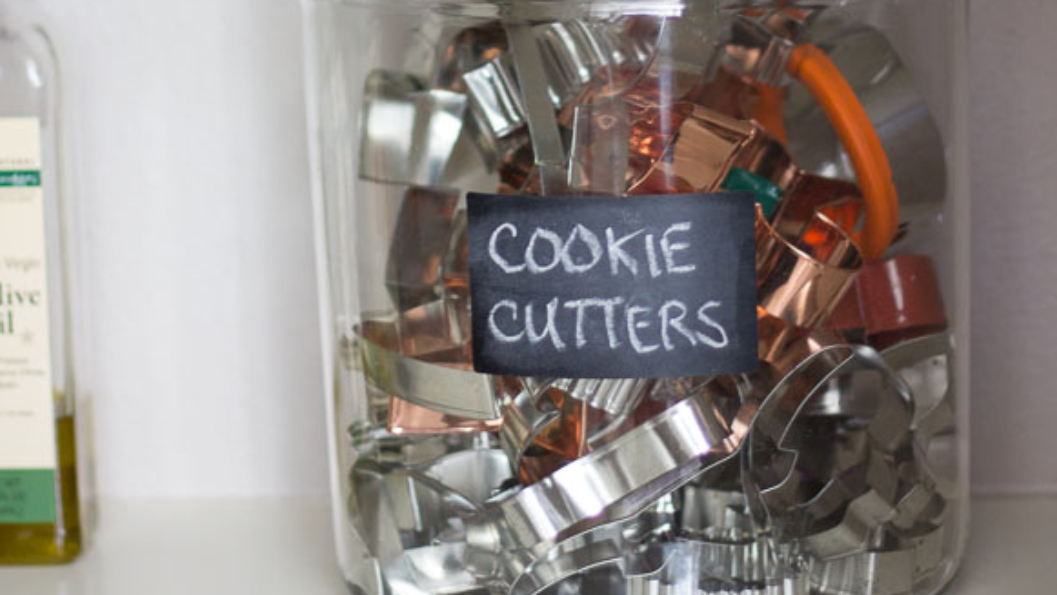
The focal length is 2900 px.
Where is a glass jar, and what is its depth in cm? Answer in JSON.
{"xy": [639, 202], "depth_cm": 99.6}
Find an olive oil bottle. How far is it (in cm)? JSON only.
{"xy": [2, 228], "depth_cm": 112.8}
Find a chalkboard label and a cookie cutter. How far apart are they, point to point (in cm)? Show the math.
Chalkboard label: at (614, 284), depth ≈ 99.7 cm
Cookie cutter: at (606, 483), depth ≈ 100.6 cm
Offset across the image ≈ 6.9 cm
Depth offset = 100.6 − 99.7 = 0.9 cm
Total distance = √(offset across the image² + depth offset²) = √(6.9² + 0.9²) = 7.0 cm
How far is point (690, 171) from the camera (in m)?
1.01
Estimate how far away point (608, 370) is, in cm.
100.0
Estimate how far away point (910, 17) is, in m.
1.07
